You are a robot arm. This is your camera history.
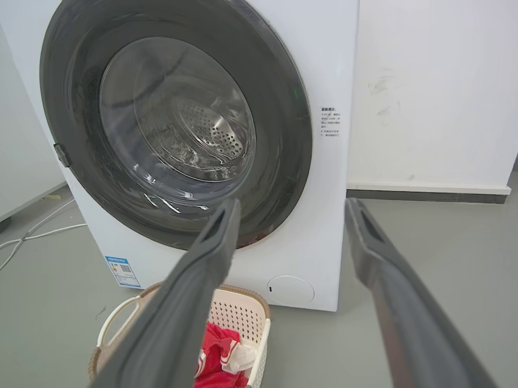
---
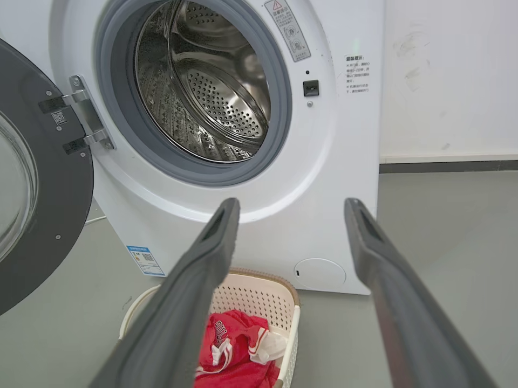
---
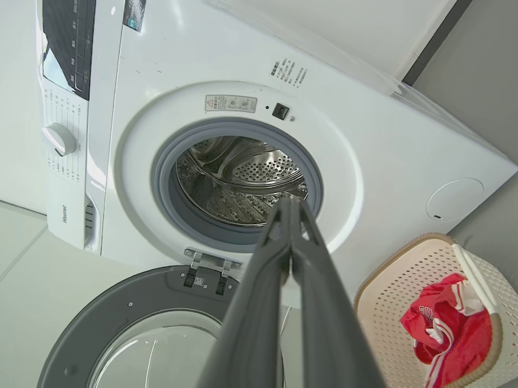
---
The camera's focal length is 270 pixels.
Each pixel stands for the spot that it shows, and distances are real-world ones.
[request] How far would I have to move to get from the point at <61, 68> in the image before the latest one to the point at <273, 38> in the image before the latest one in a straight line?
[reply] 38.3 centimeters
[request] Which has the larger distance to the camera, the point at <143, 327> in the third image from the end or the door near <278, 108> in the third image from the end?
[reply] The door near <278, 108> in the third image from the end
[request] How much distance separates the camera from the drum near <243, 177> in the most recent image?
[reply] 95.6 centimeters
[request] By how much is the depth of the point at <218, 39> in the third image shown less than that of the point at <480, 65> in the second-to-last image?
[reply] 38.3 centimeters
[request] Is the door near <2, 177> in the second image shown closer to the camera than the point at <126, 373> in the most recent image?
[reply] Yes
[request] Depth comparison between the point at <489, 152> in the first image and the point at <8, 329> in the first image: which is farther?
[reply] The point at <489, 152> in the first image
